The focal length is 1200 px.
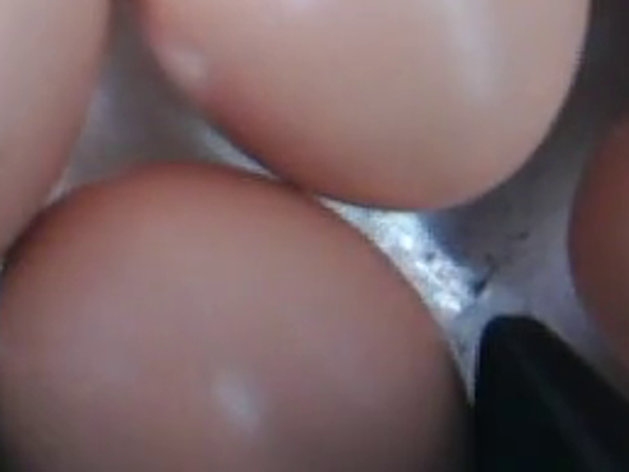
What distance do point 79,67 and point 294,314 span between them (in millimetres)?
27

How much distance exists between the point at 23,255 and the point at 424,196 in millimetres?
36

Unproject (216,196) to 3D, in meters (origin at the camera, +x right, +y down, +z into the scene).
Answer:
(-0.009, -0.003, 0.107)

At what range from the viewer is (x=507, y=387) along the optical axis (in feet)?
0.358

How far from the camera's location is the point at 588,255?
5.18 inches

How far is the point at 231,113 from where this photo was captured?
0.349ft

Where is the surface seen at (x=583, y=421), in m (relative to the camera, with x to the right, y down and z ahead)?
(0.021, 0.014, 0.098)

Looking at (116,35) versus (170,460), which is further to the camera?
(116,35)

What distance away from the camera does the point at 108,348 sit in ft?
0.326

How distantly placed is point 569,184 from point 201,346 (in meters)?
0.072

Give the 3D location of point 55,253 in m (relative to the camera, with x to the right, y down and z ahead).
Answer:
(-0.023, 0.002, 0.104)

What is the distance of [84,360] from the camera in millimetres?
100

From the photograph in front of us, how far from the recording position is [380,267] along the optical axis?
111mm

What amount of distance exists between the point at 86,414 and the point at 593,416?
0.040 metres

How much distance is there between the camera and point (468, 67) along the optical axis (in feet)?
0.328

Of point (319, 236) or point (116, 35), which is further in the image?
point (116, 35)

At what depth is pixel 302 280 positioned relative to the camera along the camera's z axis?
0.104 meters

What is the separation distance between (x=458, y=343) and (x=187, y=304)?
6.3cm

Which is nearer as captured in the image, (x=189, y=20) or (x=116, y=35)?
(x=189, y=20)

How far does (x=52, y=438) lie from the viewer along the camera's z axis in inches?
3.97
